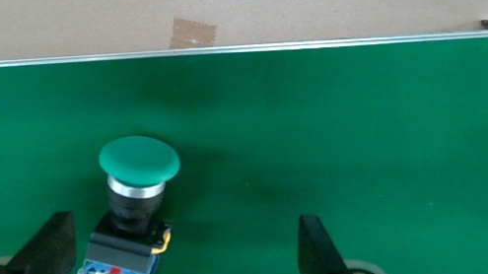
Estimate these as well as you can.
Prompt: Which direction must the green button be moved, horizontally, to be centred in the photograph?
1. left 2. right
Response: 2. right

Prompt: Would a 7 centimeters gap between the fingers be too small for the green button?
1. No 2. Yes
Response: 1. No

